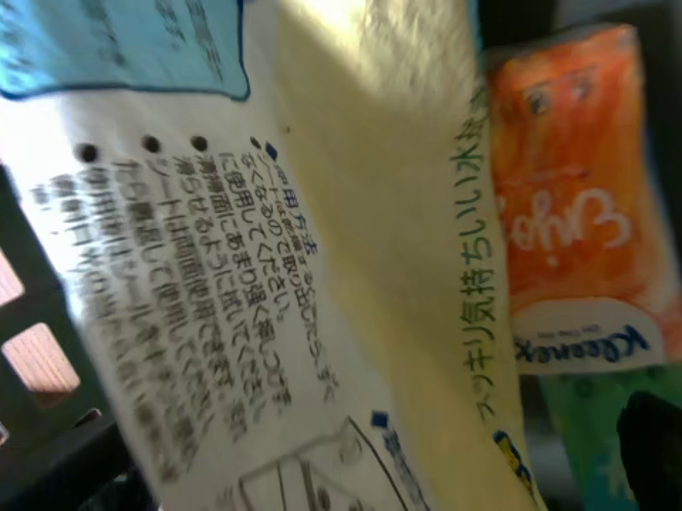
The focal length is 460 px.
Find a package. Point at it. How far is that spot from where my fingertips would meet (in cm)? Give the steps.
Where the fingertips would meet: at (387, 419), depth ≈ 9.5 cm
Package: at (603, 320), depth ≈ 10.0 cm
Ahead = object depth - fingertip depth = 10.0 - 9.5 = 0.5 cm
Right of the fingertips ≈ 4.7 cm
Down from the fingertips ≈ -2.0 cm
Distance = √(ahead² + right² + down²) = √(0.5² + 4.7² + (-2.0)²) = 5.1 cm
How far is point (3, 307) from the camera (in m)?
0.13
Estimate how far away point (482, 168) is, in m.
0.10
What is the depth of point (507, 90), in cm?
9.2
